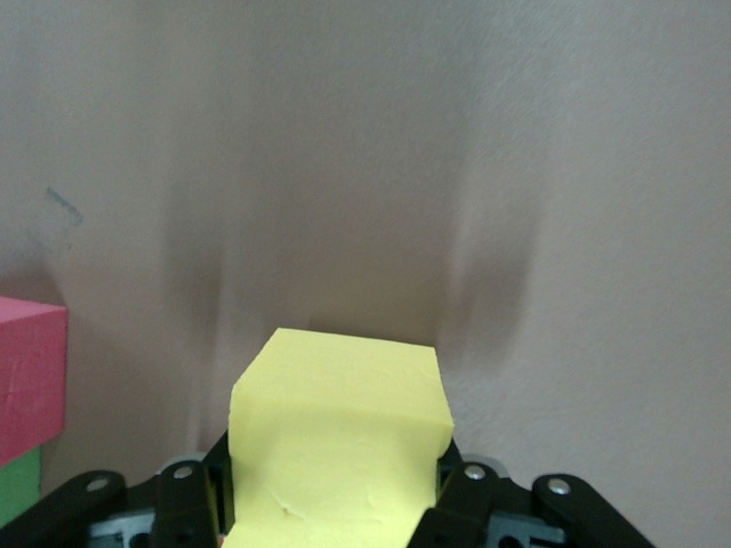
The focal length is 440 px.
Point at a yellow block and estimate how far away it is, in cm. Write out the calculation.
Position in the image: (340, 425)
Endpoints: (230, 437), (448, 445)
Size in pixels = √((448 - 230)² + (445 - 437)²) = 218 px
True size ≈ 5.9 cm
Depth = focal length × true size / size in pixels = 440 × 5.9 / 218 = 11.9 cm
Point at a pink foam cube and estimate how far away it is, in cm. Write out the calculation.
Position in the image: (31, 325)
Endpoints: (33, 303), (33, 446)
Size in pixels = 446 - 303 = 143 px
True size ≈ 6.2 cm
Depth = focal length × true size / size in pixels = 440 × 6.2 / 143 = 19.1 cm
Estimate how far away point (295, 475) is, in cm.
12.0
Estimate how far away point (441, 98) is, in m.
0.164
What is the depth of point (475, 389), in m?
0.178
